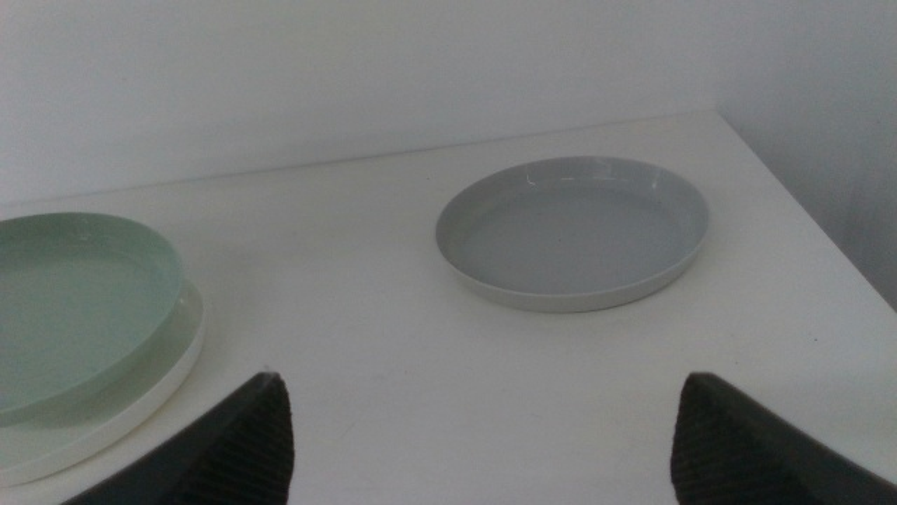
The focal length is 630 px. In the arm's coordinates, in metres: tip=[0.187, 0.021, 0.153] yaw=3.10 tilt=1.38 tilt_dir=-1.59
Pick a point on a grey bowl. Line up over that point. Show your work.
Grey bowl: pixel (575, 230)
Spot straight below the gripper: below the picture
Gap right in the picture ≈ 0.064 m
Gap up in the picture ≈ 0.309 m
Picture right, in the arm's axes = (cos(yaw), sin(yaw)) = (cos(3.10), sin(3.10)) = (-0.999, 0.042)
Picture up, in the arm's axes = (-sin(yaw), cos(yaw)) = (-0.042, -0.999)
Move = gap right · picture right + gap up · picture up = 0.064 · (-0.999, 0.042) + 0.309 · (-0.042, -0.999) = (-0.077, -0.306) m
New position = tip + move = (0.187, 0.021) + (-0.077, -0.306) = (0.110, -0.285) m
Distance to move = √((-0.077)² + (-0.306)²) = 0.316 m
Lined up to begin with (within 0.02 m)? 0.316 ≥ 0.02, so no
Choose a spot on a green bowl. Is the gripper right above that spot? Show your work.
Green bowl: pixel (69, 303)
Spot straight below the gripper: below the picture
Gap right in the picture ≈ -0.298 m
Gap up in the picture ≈ 0.281 m
Picture right, in the arm's axes = (cos(yaw), sin(yaw)) = (cos(3.10), sin(3.10)) = (-0.999, 0.042)
Picture up, in the arm's axes = (-sin(yaw), cos(yaw)) = (-0.042, -0.999)
Move = gap right · picture right + gap up · picture up = -0.298 · (-0.999, 0.042) + 0.281 · (-0.042, -0.999) = (0.286, -0.293) m
New position = tip + move = (0.187, 0.021) + (0.286, -0.293) = (0.473, -0.272) m
Distance to move = √(0.286² + (-0.293)²) = 0.409 m
Lined up (within 0.02 m)? 0.409 ≥ 0.02, so no
